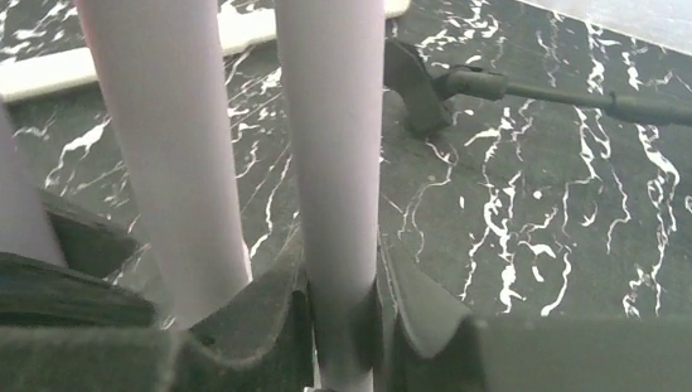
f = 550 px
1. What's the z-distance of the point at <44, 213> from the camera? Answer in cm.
10.6cm or so.
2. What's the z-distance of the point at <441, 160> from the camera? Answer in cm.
40.7cm or so.
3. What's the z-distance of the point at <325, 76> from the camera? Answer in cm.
7.3cm or so.
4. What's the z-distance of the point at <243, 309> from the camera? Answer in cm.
8.8cm or so.
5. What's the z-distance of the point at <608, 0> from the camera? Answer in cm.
53.0cm or so.
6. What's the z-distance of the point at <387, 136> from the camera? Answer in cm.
41.6cm or so.
